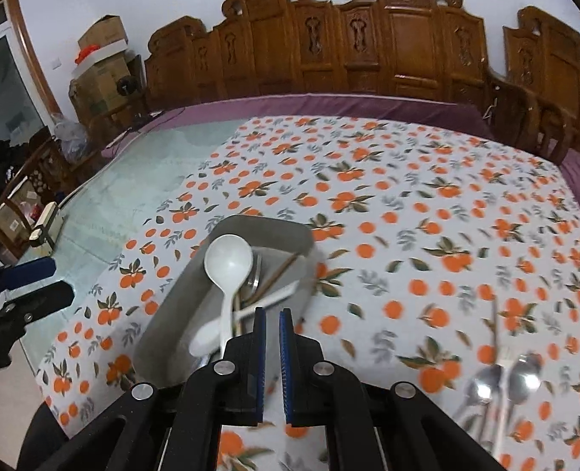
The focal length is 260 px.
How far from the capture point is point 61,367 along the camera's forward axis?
9.35 inches

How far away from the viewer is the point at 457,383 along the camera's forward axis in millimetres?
178

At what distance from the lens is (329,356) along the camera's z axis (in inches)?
8.91

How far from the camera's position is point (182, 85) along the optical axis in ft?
4.71

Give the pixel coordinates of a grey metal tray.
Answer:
[175, 301]

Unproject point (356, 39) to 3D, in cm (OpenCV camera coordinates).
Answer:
(32.2, -90.0, 92.9)

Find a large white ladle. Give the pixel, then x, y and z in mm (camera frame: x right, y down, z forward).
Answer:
(228,260), at (-68, 27, 286)

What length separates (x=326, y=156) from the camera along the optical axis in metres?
0.47

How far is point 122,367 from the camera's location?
0.784 feet

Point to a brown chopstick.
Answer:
[495,317]

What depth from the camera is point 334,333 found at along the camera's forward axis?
0.24m

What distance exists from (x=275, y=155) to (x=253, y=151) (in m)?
0.07

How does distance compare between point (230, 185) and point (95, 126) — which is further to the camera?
point (95, 126)

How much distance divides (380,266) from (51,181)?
1711 mm

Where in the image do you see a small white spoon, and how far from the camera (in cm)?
[209,333], 23.5 cm

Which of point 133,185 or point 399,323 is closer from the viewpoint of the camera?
point 399,323

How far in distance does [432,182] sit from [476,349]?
0.27 meters

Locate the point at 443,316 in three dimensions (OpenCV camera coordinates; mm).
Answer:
(161, 80, 228)

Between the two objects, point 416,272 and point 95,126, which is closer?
point 416,272

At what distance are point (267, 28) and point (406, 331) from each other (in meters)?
1.45

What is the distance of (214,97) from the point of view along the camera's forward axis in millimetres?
1401
